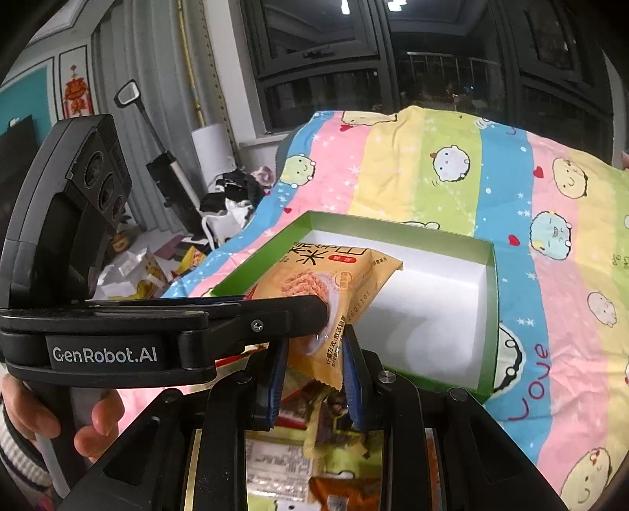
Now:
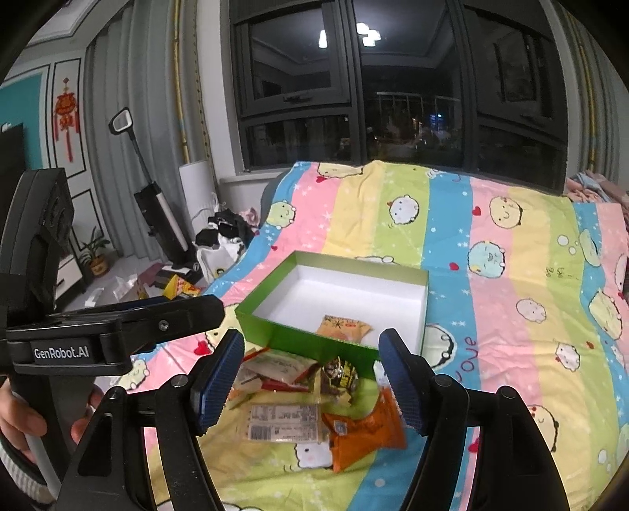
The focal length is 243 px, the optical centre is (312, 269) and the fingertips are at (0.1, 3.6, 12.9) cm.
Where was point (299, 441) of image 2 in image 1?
[280, 497]
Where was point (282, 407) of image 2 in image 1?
[262, 445]
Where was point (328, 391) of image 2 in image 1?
[330, 440]
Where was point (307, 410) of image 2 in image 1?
[297, 456]
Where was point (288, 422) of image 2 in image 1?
[268, 469]
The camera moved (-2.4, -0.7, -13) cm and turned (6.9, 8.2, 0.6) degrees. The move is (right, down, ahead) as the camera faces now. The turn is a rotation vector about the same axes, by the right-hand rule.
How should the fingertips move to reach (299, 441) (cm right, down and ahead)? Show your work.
Match in image 1: (280, 497)
Lens distortion: too large to triangulate
Depth by eye ≈ 22.5 cm
Right of the camera ≈ -1.5 cm
Down from the camera ≈ 19.6 cm
Offset = (right, down, depth) − fingertips = (-1.5, 19.6, 22.5) − (0.1, 3.6, 12.9) = (-1.6, 16.0, 9.6) cm
If I closed now, would that point be between the fingertips? no
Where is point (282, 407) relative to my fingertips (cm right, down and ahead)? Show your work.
Match in image 1: (262, 445)
Lens distortion: too large to triangulate
Depth by eye ≈ 26.5 cm
Right of the camera ≈ -3.8 cm
Down from the camera ≈ 17.2 cm
Offset = (right, down, depth) − fingertips = (-3.8, 17.2, 26.5) − (0.1, 3.6, 12.9) = (-3.9, 13.6, 13.6) cm
If I closed now, would that point be between the fingertips? no
